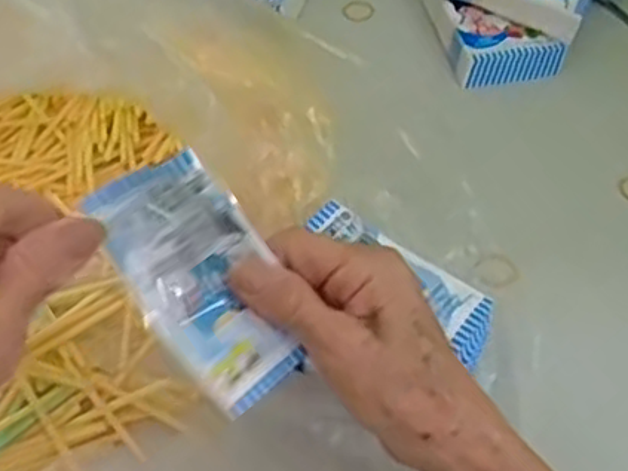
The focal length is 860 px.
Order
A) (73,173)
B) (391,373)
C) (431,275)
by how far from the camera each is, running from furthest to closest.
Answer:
(73,173), (431,275), (391,373)

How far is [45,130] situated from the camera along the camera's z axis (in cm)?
51.7

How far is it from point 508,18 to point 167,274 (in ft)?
1.045

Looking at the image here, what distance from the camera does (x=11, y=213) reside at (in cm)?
32.0

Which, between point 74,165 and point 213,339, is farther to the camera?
point 74,165

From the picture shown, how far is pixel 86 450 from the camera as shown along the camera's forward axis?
40.2 centimetres

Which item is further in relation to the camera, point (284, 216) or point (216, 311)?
point (284, 216)

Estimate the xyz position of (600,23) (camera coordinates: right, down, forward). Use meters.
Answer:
(0.198, -0.146, 0.579)

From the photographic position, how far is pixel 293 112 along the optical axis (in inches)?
18.22

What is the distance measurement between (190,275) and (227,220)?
0.088 ft

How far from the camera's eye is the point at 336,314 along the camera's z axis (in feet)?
1.125

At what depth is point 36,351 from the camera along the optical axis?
1.392 ft

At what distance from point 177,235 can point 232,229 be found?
2.2 cm

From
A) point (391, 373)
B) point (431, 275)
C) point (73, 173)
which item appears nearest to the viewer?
point (391, 373)

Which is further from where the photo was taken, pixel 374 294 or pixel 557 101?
pixel 557 101

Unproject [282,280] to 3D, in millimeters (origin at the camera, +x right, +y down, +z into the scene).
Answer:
(-12, 18, 350)

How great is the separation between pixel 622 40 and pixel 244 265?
0.353 metres

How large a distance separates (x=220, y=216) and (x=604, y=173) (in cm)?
28.3

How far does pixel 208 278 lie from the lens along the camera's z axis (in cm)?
36.1

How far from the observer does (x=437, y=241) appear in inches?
18.59

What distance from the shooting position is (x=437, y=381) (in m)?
0.328

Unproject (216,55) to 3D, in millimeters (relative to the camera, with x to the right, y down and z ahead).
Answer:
(-49, -90, 432)

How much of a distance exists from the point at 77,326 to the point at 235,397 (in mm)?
129
